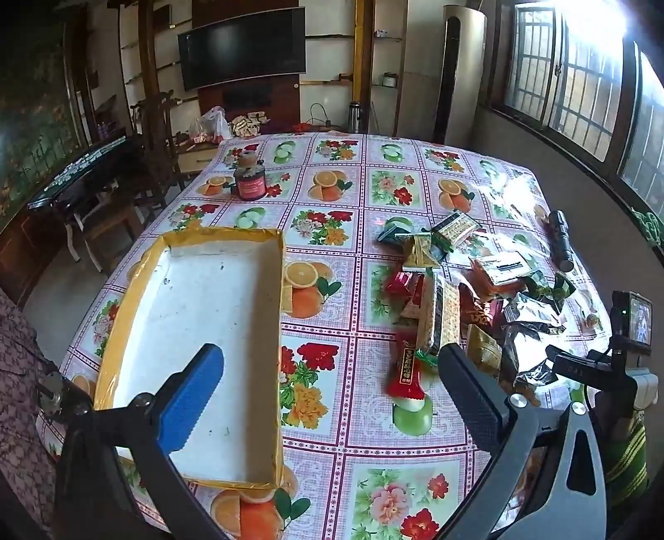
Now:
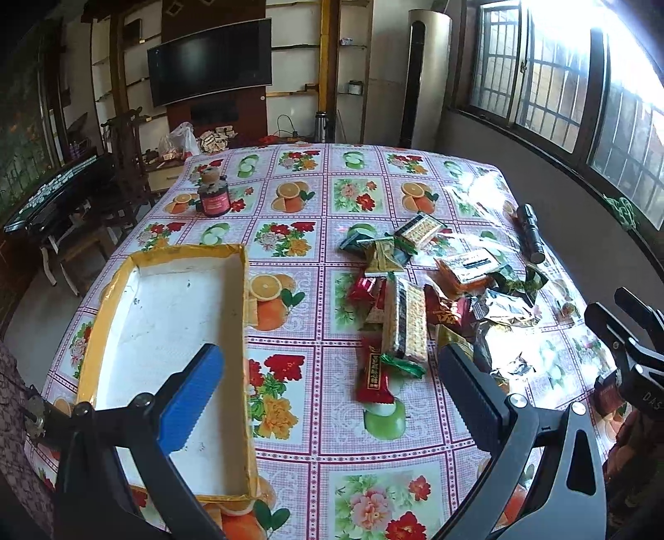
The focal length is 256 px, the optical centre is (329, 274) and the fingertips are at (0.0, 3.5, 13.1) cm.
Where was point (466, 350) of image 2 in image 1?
[496, 352]
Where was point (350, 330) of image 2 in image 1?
[385, 323]
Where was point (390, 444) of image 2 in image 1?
[416, 440]
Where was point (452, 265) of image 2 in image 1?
[486, 266]
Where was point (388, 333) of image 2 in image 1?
[423, 329]
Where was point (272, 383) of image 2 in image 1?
[304, 371]
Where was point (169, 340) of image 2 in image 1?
[198, 322]
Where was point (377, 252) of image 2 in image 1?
[416, 247]
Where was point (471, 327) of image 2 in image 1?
[501, 330]
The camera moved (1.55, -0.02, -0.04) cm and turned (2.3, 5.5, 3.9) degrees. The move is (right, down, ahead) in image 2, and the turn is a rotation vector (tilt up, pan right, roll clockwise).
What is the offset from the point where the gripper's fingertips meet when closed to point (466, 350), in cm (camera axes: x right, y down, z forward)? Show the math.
Match in image 1: (496, 352)
Lens distortion: too large to triangulate
Estimated depth ≈ 22.3 cm
Right of the camera ≈ 13.8 cm
Down from the camera ≈ 7.7 cm
From the fingertips = (right, down, depth) - fingertips = (13.8, 7.7, 22.3) - (0.0, 3.5, 13.1) = (13.8, 4.2, 9.2) cm
Would the fingertips close on that exact spot? no
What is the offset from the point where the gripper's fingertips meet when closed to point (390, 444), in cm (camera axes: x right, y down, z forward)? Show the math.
Match in image 1: (416, 440)
Lens distortion: too large to triangulate
Estimated depth ≈ 18.2 cm
Right of the camera ≈ 5.3 cm
Down from the camera ≈ 14.8 cm
From the fingertips = (right, down, depth) - fingertips = (5.3, 14.8, 18.2) - (0.0, 3.5, 13.1) = (5.3, 11.3, 5.1) cm
Would the fingertips close on that exact spot? no
